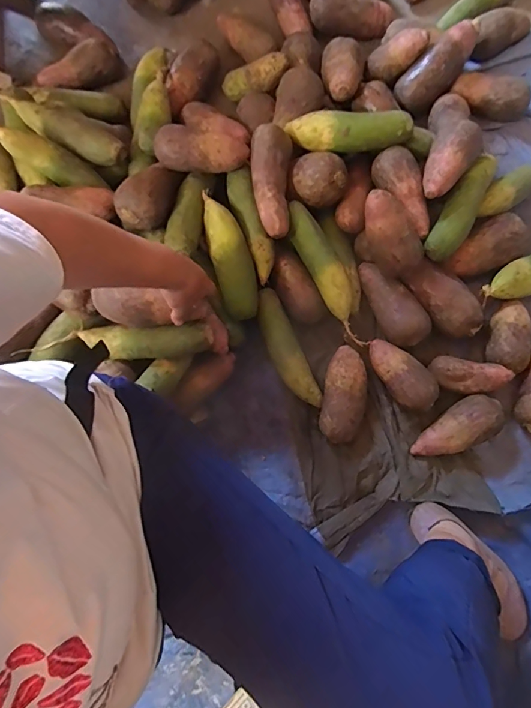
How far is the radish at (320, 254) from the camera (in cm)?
72.2
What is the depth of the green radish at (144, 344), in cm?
63.2
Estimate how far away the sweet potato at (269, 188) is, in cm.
70.3
